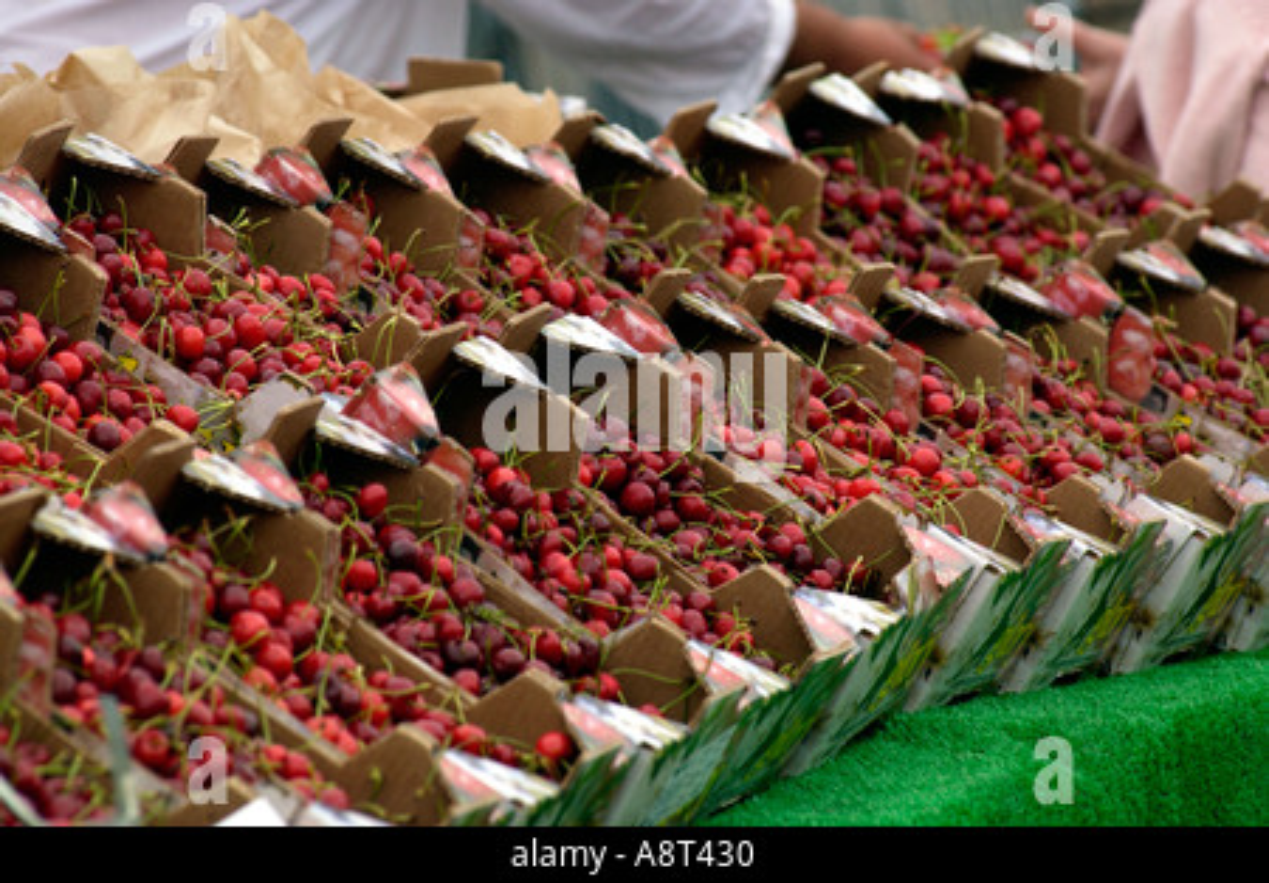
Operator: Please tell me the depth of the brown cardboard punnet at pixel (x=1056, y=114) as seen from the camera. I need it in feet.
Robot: Approximately 7.8 ft
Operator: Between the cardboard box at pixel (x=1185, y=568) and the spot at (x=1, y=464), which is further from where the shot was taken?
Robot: The cardboard box at pixel (x=1185, y=568)
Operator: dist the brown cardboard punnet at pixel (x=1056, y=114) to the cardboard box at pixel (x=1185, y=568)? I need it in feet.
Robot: Approximately 2.1 ft
